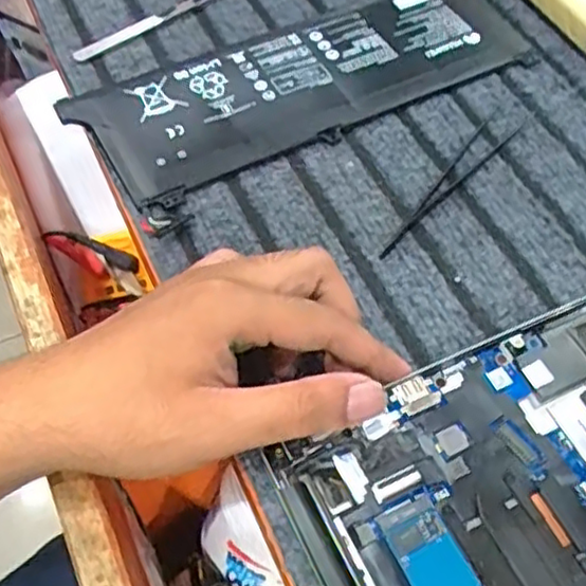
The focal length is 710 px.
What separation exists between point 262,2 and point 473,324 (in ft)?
0.843

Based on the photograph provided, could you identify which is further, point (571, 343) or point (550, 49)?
point (550, 49)

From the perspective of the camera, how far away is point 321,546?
265 mm

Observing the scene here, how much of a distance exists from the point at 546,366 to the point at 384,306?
7.7 centimetres

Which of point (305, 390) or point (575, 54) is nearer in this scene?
point (305, 390)

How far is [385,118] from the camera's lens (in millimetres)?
403

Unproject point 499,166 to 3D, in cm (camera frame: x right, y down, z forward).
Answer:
(11.1, -6.8, 38.5)

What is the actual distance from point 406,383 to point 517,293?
0.083 metres

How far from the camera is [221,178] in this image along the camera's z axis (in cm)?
37.2

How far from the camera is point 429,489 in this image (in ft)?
0.890

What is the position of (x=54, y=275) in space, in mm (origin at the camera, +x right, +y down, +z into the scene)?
(-170, -12, 513)

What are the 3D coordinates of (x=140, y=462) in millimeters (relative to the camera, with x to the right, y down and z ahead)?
(-54, 60, 253)

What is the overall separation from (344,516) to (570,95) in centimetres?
28.6

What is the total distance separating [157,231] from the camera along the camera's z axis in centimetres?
35.0

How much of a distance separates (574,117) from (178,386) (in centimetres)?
28.6

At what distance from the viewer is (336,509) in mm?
269

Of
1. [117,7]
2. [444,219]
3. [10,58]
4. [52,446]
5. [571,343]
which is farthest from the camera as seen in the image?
[10,58]

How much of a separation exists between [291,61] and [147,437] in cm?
25.6

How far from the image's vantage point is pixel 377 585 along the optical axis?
0.830ft

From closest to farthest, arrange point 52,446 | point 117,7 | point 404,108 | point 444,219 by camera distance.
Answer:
point 52,446 → point 444,219 → point 404,108 → point 117,7

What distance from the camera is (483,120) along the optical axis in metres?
0.402

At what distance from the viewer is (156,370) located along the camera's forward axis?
251 millimetres

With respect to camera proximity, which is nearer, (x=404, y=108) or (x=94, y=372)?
(x=94, y=372)
